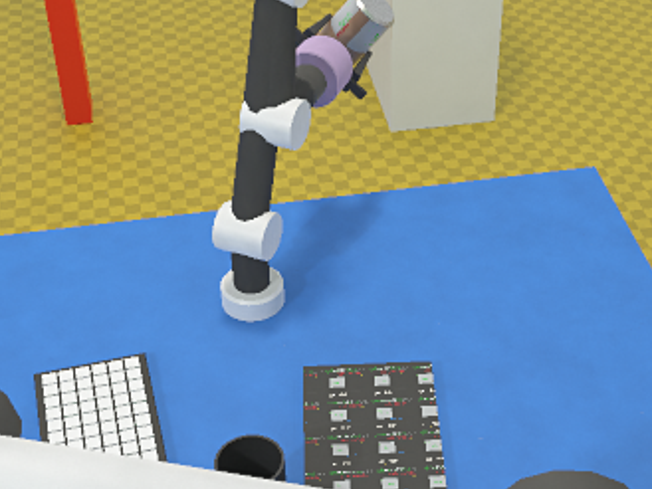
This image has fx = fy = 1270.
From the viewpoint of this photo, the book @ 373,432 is 1.4 metres away.
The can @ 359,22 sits 1.7 metres from the camera.
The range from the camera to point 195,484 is 0.7 metres.
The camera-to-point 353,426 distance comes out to 1.5 metres.
